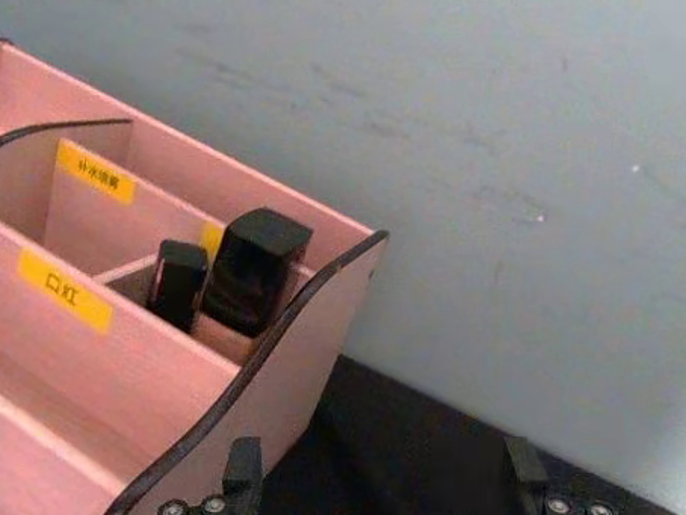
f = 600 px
Q1. Which of point [664, 375] or point [127, 438] is the shorter distance from the camera?
A1. point [127, 438]

Q2. So how far away from us is point [8, 65] in this picture?
A2. 37.4 cm

Q3. closer one? point [182, 249] / point [472, 231]
A3. point [182, 249]

Q4. Can you tell how far point [302, 438] is from the camera?
A4. 35.1 cm

Q5. What's the length of the vector from point [8, 65] to point [472, 231]?
A5. 31.4 cm

Q6. For this image, determine the depth of point [153, 74].
A6. 43.0 cm

Q7. distance from point [182, 249] to point [664, 375]?
A7. 32.8 cm

